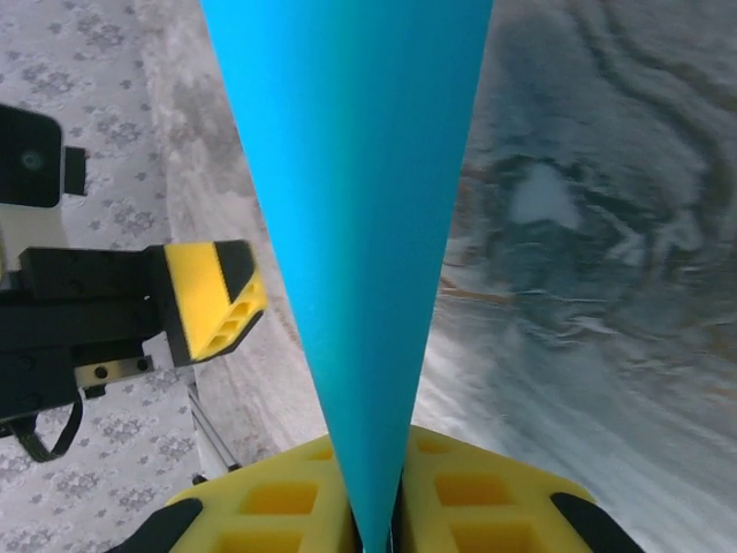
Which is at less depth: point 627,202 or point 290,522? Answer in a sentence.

That's point 290,522.

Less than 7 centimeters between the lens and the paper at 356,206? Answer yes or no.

Yes.

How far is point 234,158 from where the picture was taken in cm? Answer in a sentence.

It's about 32.6 centimeters away.

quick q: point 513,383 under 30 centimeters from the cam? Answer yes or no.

Yes.

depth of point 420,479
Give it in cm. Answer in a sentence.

I'd say 6.9 centimeters.

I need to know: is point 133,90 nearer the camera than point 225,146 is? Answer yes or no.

No.

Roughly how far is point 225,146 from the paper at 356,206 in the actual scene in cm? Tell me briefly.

Best guess: 32.0 centimeters.

